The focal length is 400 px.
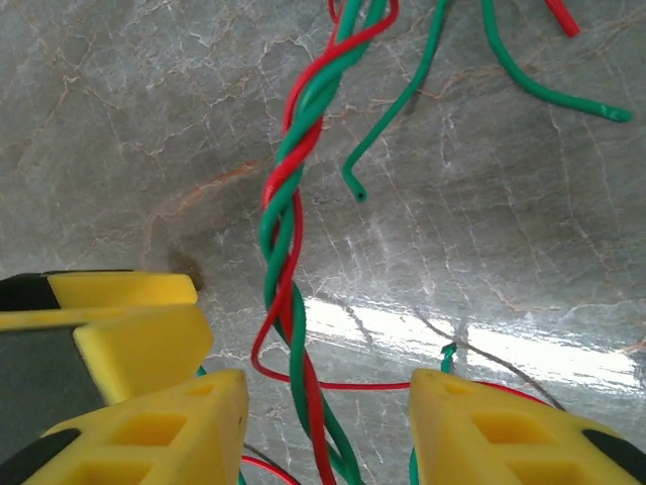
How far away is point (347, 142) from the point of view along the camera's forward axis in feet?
0.497

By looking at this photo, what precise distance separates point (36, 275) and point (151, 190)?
0.064 metres

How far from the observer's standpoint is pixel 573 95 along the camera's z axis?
117 millimetres

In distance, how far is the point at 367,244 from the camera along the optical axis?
15.7 centimetres

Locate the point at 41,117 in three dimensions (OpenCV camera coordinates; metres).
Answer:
(-0.171, -0.073, 0.235)

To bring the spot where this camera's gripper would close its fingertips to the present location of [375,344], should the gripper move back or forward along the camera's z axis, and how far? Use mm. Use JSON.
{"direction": "forward", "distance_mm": 71}

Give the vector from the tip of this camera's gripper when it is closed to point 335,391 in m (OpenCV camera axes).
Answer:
(0.003, 0.034, 0.085)

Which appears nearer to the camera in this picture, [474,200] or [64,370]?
[64,370]

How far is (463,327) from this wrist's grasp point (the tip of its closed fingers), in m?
0.073

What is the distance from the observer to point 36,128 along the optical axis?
0.239m

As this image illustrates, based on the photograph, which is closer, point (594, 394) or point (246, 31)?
point (594, 394)

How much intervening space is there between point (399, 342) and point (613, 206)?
8.7cm

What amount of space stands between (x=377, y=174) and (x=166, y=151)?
0.110m

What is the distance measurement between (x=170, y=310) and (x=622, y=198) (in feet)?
0.451

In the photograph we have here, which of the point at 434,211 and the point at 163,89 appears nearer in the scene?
the point at 434,211

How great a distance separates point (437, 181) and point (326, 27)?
0.070 m

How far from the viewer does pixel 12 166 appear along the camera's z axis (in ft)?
0.851

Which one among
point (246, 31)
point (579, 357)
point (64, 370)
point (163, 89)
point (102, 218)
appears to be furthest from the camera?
point (102, 218)

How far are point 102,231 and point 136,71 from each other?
9.5 centimetres

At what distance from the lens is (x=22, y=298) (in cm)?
16.9

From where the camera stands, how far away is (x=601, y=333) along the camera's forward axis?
0.414 feet

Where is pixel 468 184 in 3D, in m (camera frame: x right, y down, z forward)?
(0.049, -0.019, 0.135)

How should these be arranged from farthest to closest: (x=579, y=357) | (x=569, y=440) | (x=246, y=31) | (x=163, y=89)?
(x=163, y=89)
(x=246, y=31)
(x=579, y=357)
(x=569, y=440)

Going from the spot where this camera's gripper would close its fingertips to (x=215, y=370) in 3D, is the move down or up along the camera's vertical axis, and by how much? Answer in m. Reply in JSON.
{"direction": "down", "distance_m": 0.035}

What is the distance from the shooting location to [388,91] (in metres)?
0.141

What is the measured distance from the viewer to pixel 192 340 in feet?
0.378

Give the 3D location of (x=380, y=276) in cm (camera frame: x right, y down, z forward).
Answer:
(2.1, 1.5, 15.7)
